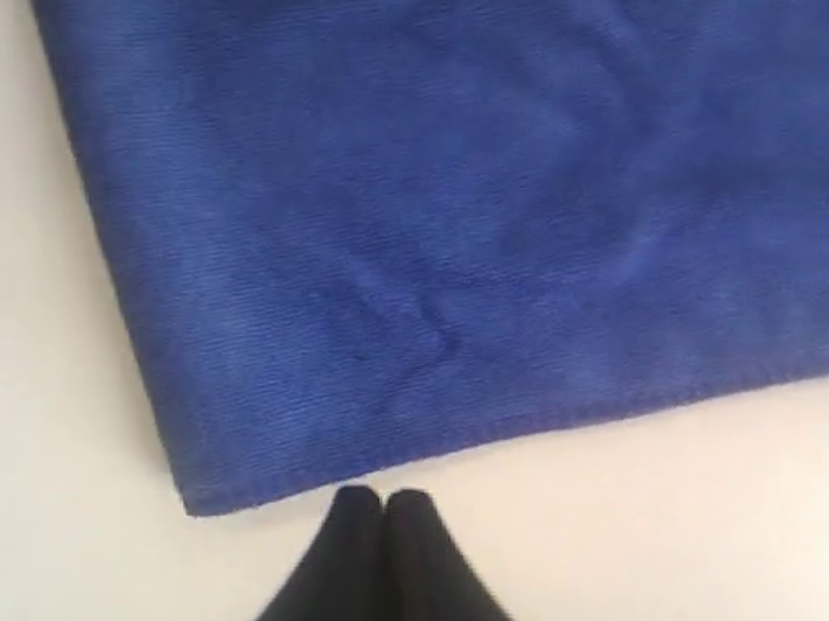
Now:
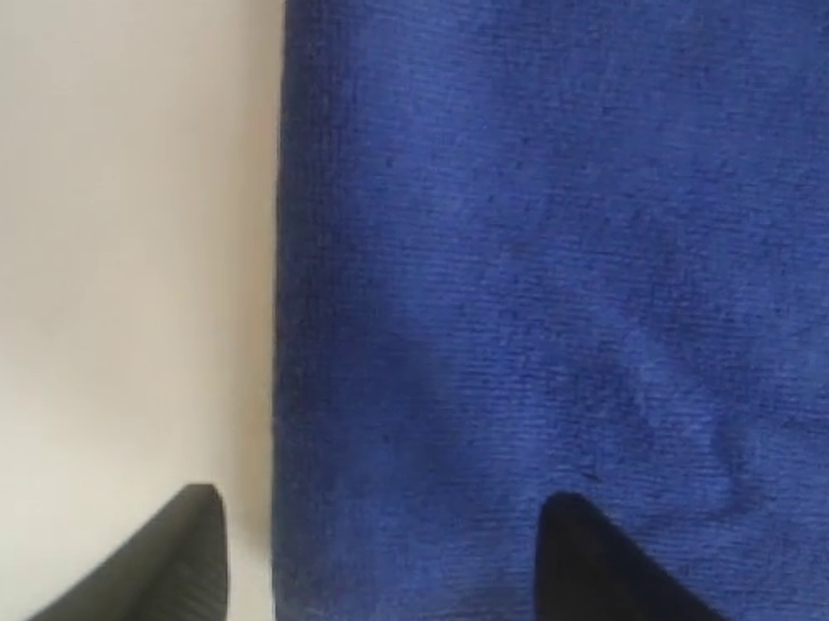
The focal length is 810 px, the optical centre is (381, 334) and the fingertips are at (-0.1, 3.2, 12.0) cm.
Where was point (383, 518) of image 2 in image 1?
[225, 416]
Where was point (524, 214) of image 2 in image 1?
[257, 207]
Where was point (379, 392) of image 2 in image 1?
[199, 340]
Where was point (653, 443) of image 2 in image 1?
[384, 323]
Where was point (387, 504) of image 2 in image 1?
[225, 407]
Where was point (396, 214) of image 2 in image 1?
[172, 229]
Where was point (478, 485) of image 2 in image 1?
[286, 382]
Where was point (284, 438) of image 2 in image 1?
[149, 379]
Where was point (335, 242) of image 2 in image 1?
[139, 256]
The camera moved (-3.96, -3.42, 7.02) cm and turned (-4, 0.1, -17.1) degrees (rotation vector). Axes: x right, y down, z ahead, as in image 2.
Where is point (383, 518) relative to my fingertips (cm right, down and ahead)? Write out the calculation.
Match in image 1: (225, 416)
Lens distortion: small
Without the rotation = (225, 416) rotated by (4, -0.1, 17.1) degrees = (215, 311)
Shift in y = 311 - 518 = -207 px
Pixels from centre = 311 - 334 = -23 px
Depth = (focal length * move down - pixels from centre * move ahead) / shift = (810 * (-3.42) - (-23) * 7.02) / (-207) = (-2770.2 - (-161.46)) / (-207) = -2608.74 / (-207) = 12.6 cm
Right of the camera = (x - centre x) * depth / focal length = (383 - 381) * 12.6 / 810 = 0.0 cm
Down from the camera = (y - centre y) * depth / focal length = (518 - 334) * 12.6 / 810 = 2.9 cm
Offset = (right, down, depth) - fingertips = (0.0, 2.9, 12.6) - (-0.1, 3.2, 12.0) = (0.1, -0.3, 0.6) cm
Between the fingers? maybe
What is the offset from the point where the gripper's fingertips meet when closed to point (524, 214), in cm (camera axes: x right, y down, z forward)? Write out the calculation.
Match in image 1: (257, 207)
Lens distortion: small
Without the rotation = (257, 207) rotated by (4, -0.1, 17.1) degrees = (306, 117)
Shift in x = 306 - 524 = -218 px
Pixels from centre = 306 - 381 = -75 px
Depth = (focal length * move right - pixels from centre * move ahead) / shift = (810 * (-3.96) - (-75) * 7.02) / (-218) = (-3207.6 - (-526.5)) / (-218) = -2681.1 / (-218) = 12.3 cm
Right of the camera = (x - centre x) * depth / focal length = (524 - 381) * 12.3 / 810 = 2.2 cm
Down from the camera = (y - centre y) * depth / focal length = (214 - 334) * 12.3 / 810 = -1.8 cm
Offset = (right, down, depth) - fingertips = (2.2, -1.8, 12.3) - (-0.1, 3.2, 12.0) = (2.3, -5.0, 0.3) cm
Between the fingers? no
